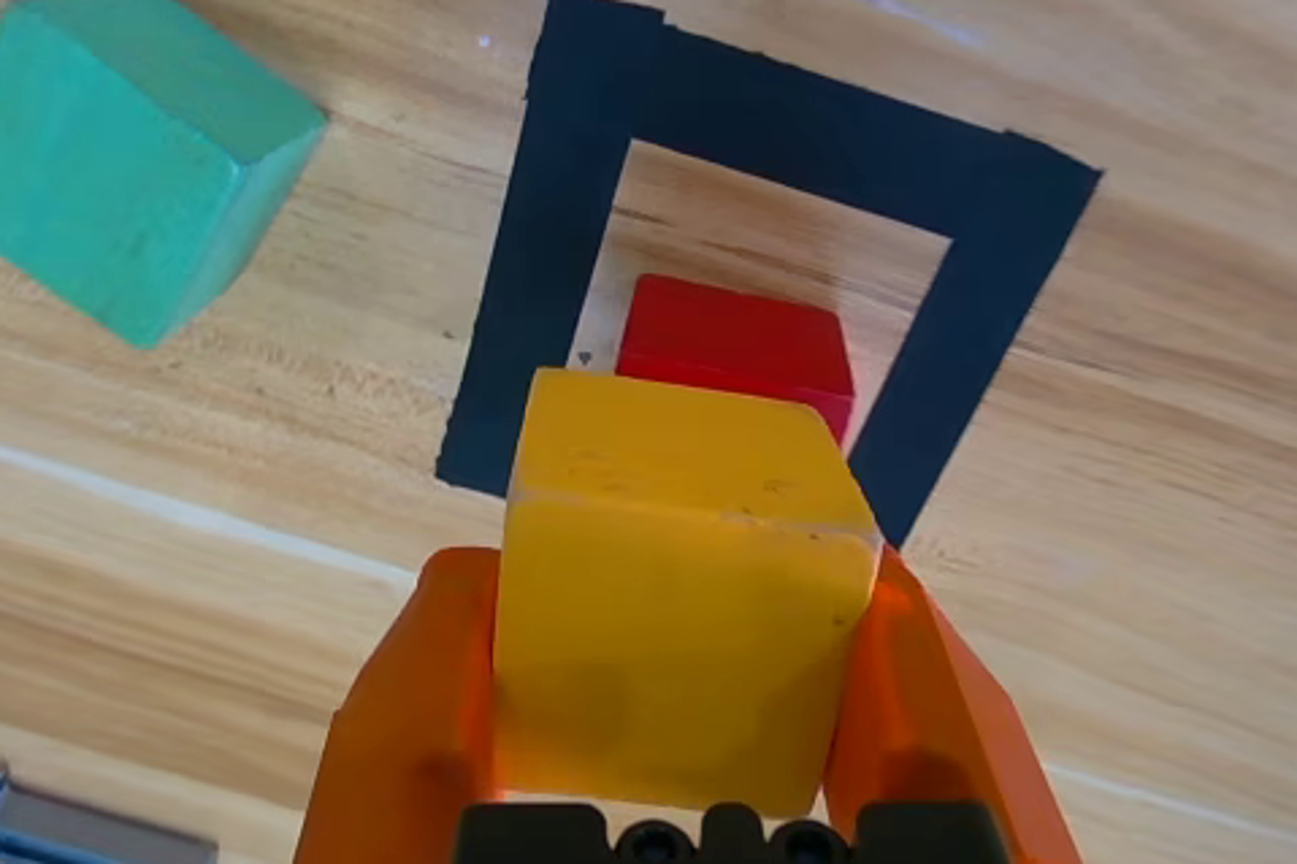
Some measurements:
[request] When the matte yellow cube @ 694,543 is the comparison point, does the red cube @ 694,334 sit closer to the camera or farther from it?
[reply] Farther.
[request] In this gripper camera view, is the matte yellow cube @ 694,543 too wide to fit between fingers that open to 30 mm? True or false?
[reply] True.
[request] Is the matte yellow cube @ 694,543 located up or down from the red cube @ 694,334, as seen in the picture?
[reply] Down.
